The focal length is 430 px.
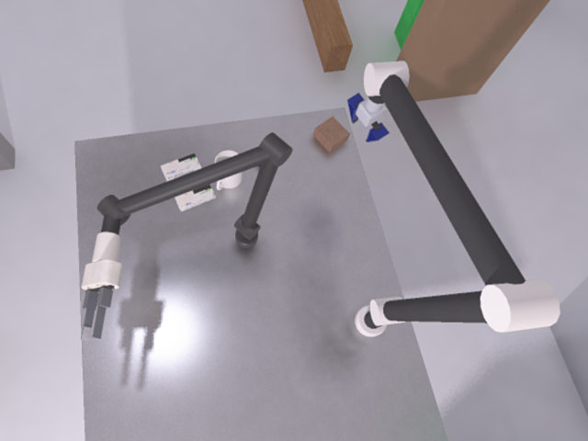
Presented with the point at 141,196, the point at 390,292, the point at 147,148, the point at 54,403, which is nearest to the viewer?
the point at 141,196

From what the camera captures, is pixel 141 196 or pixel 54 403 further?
pixel 54 403

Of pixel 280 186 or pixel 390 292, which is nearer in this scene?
pixel 390 292

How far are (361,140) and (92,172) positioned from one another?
156.5 cm

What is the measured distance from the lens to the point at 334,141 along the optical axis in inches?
61.27

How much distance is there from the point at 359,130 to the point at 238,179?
1.300m

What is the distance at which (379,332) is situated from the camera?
1.329 m

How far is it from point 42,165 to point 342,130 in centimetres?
165.4

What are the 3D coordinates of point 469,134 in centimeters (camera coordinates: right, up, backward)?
(103.1, 50.9, -264.5)

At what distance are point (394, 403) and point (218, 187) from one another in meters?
0.850

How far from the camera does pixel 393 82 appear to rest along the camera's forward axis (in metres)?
0.931

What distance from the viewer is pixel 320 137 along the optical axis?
1578 millimetres

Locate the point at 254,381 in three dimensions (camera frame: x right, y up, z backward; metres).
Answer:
(-0.115, -0.470, -1.261)

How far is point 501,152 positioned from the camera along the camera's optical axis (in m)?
2.623

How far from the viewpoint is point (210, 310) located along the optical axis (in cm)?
132.3

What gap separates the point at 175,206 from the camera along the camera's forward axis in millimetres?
1438

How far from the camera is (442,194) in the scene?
0.783 m
